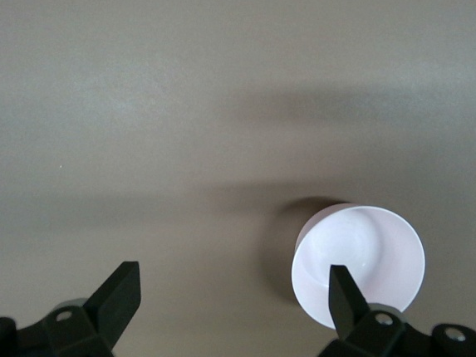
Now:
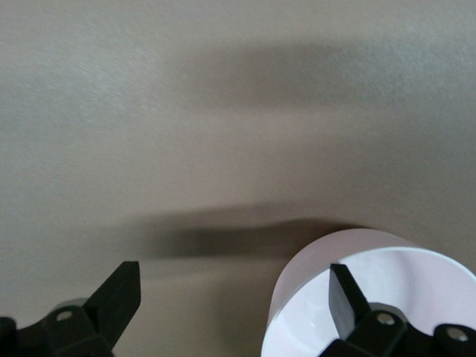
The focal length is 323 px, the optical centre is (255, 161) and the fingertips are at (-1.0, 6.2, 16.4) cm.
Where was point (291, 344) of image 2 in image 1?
[305, 277]
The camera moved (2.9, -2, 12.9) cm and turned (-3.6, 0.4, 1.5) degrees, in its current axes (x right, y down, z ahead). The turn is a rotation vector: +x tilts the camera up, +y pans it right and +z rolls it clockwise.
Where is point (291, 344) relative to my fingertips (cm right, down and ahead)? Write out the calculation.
In image 1: (305, 277)
Lens distortion: small
Without the rotation = (305, 277) rotated by (3.6, -0.4, -1.5) degrees = (304, 253)
Shift in y = 253 - 344 = -91 px
Pixels from centre = 253 - 161 = 92 px
Depth = (focal length * move down - pixels from centre * move ahead) / shift = (323 * (-2) - 92 * 12.9) / (-91) = (-646 - 1186.8) / (-91) = -1832.8 / (-91) = 20.1 cm
Right of the camera ≈ 2.3 cm
Down from the camera ≈ 11.5 cm
Offset = (right, down, depth) - fingertips = (2.3, 11.5, 20.1) - (-1.0, 6.2, 16.4) = (3.3, 5.3, 3.7) cm
Between the fingers? no
